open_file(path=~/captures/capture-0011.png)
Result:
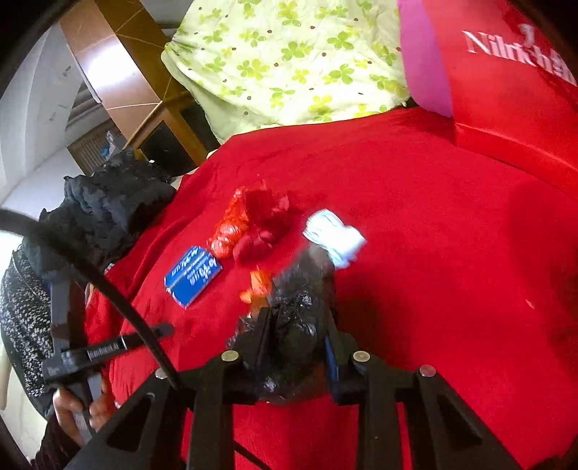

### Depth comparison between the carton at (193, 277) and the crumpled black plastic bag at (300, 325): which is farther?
the carton

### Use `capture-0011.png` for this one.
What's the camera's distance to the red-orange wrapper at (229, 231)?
30.5cm

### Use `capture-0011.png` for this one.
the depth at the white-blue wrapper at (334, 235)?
21.1cm

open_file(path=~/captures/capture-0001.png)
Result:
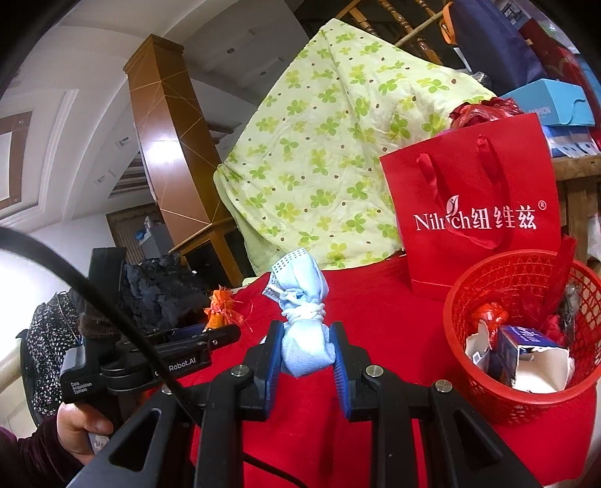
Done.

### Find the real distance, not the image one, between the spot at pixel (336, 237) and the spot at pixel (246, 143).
79.2cm

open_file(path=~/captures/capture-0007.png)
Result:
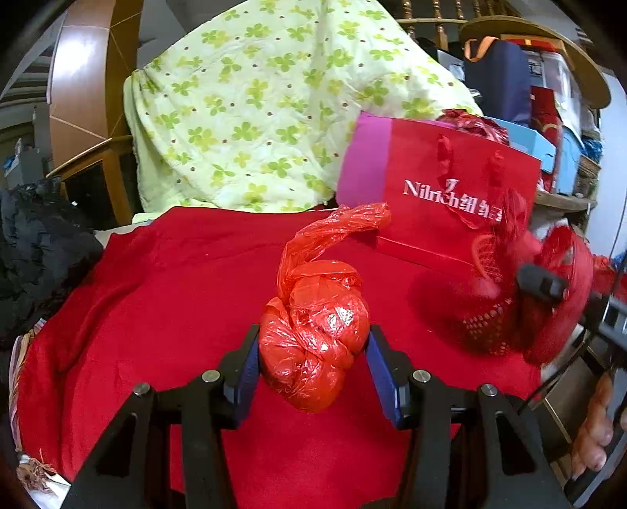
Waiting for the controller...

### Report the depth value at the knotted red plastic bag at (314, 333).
10.1cm

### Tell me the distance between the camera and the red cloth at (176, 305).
45.4cm

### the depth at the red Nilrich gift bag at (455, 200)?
43.6cm

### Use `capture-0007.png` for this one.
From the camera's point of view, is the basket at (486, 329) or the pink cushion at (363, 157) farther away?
the pink cushion

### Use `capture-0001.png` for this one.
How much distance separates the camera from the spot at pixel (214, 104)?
275.8cm

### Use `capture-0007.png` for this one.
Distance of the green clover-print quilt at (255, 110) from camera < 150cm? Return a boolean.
true

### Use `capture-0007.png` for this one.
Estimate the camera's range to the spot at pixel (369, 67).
60.8cm

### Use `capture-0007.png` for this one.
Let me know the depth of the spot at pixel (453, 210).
44.7cm

